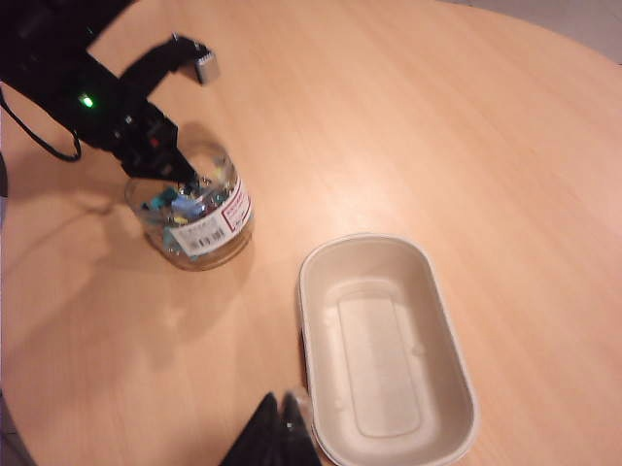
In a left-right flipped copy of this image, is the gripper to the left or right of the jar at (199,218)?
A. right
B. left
B
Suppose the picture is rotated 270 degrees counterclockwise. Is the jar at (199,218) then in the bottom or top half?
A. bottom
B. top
B
